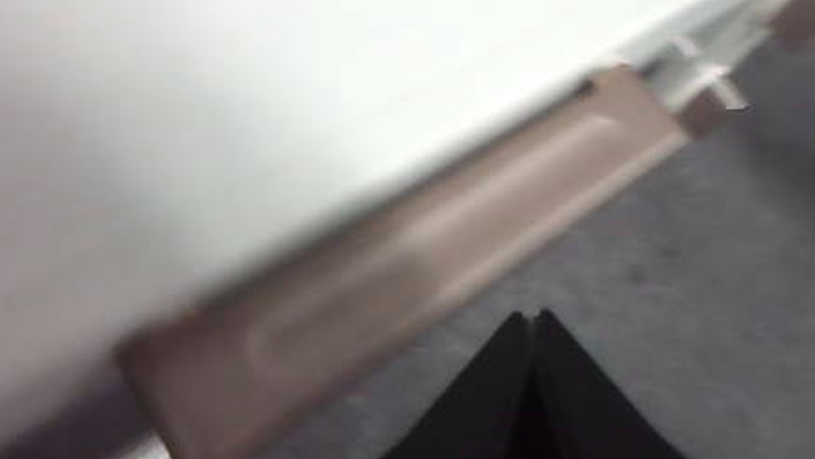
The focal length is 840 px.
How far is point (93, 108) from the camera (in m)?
0.155
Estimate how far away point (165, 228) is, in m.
0.150
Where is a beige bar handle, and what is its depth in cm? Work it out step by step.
Pixel: (425, 261)
Edge pixels: (154, 416), (674, 119)
Span in the image = sqrt((674 - 154)^2 + (416 - 119)^2) = 599 px
Real span: about 13.2 cm
Distance from the camera = focal length * real span / span in the image = 840 * 13.2 / 599 = 18.5 cm
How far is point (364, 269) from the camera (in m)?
0.172
